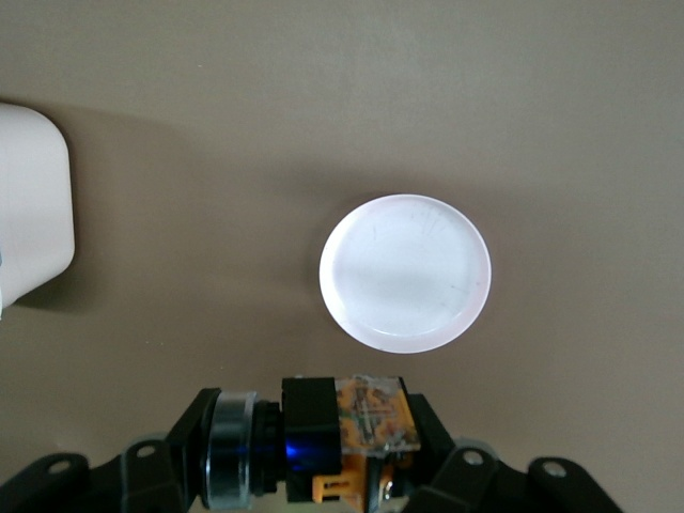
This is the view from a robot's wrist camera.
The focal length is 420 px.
Query: Compare the depth of the pink plate at 406,273 and the orange switch at 347,429. Which is farther?
Result: pink plate
Query: Quick one: the spot at 301,298 nearer the lens than the spot at 573,143?
Result: no
Query: What is the true 3D distance from the pink plate at 406,273 to the orange switch at 347,429 (cm)? Number only.
Result: 35.1
Query: depth of the spot at 386,17
Report lengths in cm. Number only.
Result: 39.2
Query: Checking: how far is the spot at 456,429 from my camera right now (cm)? Number only.
Result: 52.7
